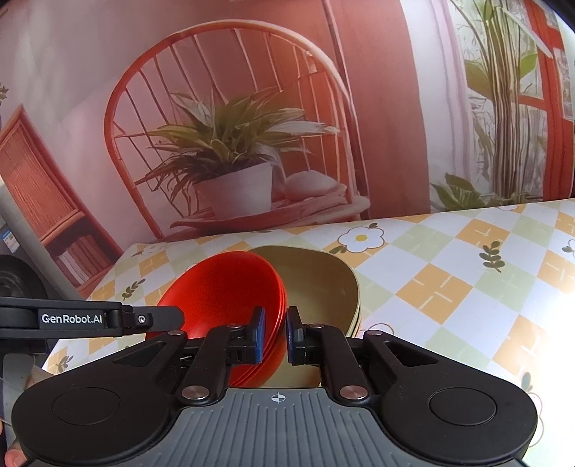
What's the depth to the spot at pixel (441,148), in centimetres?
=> 35.7
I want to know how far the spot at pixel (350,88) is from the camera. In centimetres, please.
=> 32.3
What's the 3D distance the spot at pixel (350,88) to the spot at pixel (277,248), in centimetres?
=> 26.4
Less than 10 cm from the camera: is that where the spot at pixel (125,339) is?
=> Nope
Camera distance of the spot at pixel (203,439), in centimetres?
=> 4.2
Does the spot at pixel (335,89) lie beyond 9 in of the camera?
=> Yep
